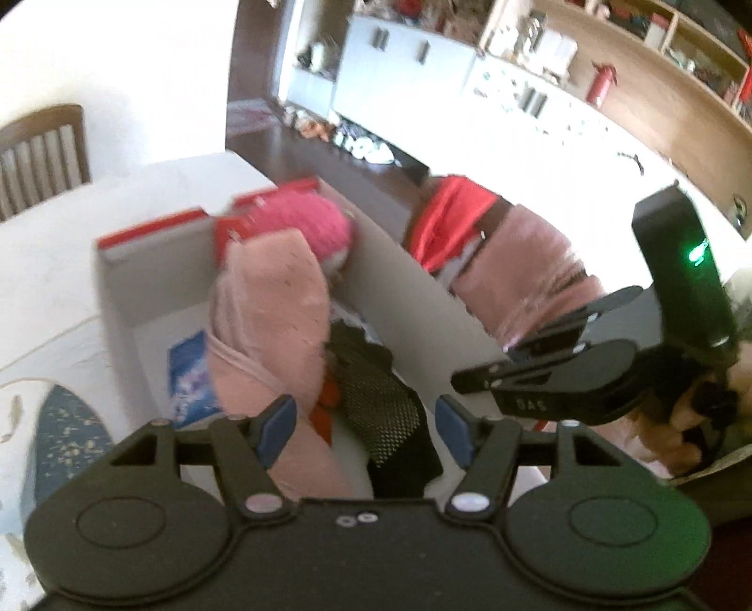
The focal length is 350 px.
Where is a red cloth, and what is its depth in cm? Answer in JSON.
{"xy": [445, 228], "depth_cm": 61.5}
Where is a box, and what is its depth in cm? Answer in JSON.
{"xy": [155, 270], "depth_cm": 25.5}
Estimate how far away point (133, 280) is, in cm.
24.5
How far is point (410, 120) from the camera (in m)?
1.926
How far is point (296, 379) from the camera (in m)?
0.215
